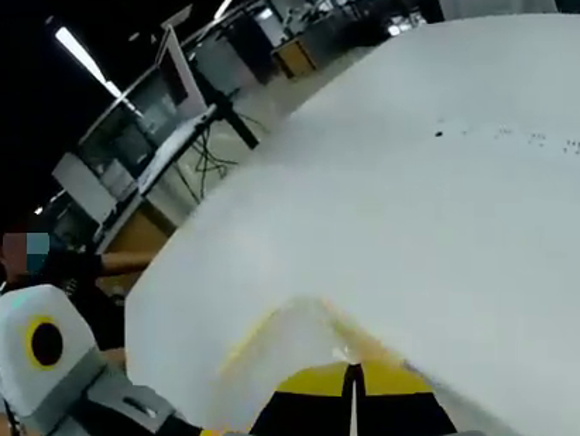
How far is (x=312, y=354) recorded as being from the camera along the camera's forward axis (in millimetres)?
237

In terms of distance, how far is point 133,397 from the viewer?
0.405 feet

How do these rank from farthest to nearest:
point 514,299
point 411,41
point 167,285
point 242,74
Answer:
1. point 242,74
2. point 411,41
3. point 167,285
4. point 514,299

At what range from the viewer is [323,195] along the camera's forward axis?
1.294 feet

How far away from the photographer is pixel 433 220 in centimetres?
25.0

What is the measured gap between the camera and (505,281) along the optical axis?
0.169 metres

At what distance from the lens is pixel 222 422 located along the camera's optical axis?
0.241 metres

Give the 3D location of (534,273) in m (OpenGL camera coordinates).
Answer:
(0.170, -0.038, -0.157)

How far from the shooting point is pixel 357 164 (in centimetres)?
39.6

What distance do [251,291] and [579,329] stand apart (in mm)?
328

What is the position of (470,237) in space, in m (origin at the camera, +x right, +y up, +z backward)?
(0.147, -0.015, -0.214)

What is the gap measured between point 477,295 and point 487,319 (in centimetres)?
2.2

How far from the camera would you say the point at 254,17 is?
489.8 cm

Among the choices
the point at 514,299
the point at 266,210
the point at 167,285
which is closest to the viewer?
the point at 514,299

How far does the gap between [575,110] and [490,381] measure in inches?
12.49

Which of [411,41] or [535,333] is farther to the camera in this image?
[411,41]

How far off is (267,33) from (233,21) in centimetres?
73.5

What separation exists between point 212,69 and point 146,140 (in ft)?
5.978

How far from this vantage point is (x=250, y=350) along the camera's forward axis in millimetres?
286

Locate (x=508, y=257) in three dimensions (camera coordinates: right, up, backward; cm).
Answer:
(16.2, -2.9, -17.9)

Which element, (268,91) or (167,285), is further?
(268,91)

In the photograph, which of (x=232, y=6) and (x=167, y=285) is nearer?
(x=167, y=285)

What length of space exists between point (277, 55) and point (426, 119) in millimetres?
5461
